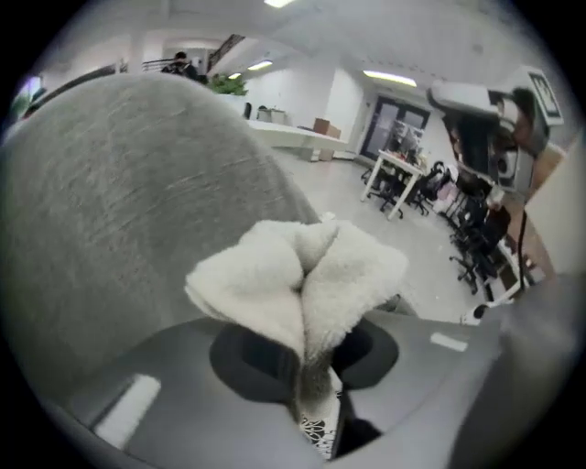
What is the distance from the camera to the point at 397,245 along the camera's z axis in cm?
135.9

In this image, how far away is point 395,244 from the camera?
1374 mm

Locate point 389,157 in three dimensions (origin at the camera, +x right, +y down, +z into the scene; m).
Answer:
(1.175, -0.947, 1.412)

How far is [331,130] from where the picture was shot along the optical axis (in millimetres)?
2971

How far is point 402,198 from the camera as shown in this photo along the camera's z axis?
4.943 ft

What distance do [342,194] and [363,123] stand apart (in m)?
3.867

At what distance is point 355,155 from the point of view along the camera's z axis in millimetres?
4590

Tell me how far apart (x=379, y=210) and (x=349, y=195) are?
0.519 meters

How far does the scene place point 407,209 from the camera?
2.344 meters

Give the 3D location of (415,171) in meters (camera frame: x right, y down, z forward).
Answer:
(1.418, -0.722, 1.260)

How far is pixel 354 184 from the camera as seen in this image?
2.513 meters

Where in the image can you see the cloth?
[298, 276]

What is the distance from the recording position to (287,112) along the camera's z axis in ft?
10.736
